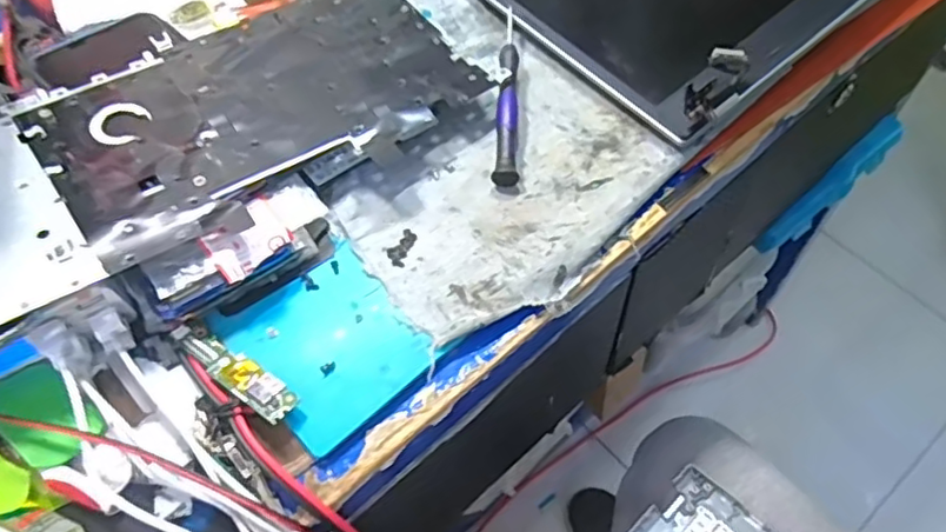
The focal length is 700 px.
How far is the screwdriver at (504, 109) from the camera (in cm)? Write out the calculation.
Edges: (508, 8), (507, 189)
Real span across the view ≈ 11.0 cm
Span in the image = √((508 − 507)² + (189 − 8)²) = 181 px
Depth = focal length × real span ÷ span in the image = 700 × 11.0 ÷ 181 = 42.5 cm
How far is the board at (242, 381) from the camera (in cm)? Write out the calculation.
Edges: (177, 329), (289, 412)
Real span across the view ≈ 6.9 cm
Span in the image = √((289 − 177)² + (412 − 329)²) = 139 px
Depth = focal length × real span ÷ span in the image = 700 × 6.9 ÷ 139 = 34.7 cm
